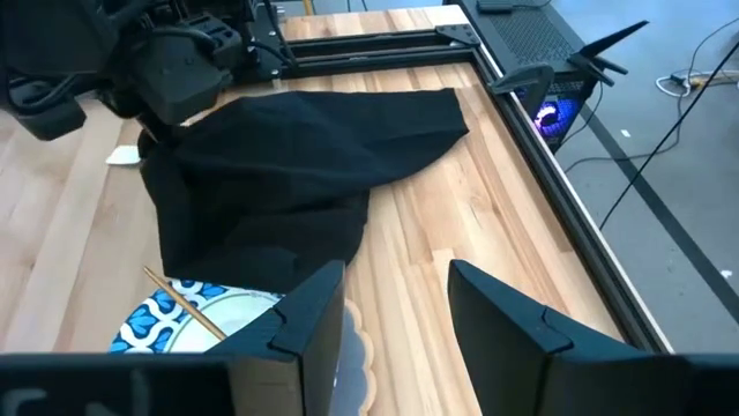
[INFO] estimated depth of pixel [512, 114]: 515 mm
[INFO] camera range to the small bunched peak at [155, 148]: 354 mm
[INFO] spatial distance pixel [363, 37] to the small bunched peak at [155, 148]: 396 mm
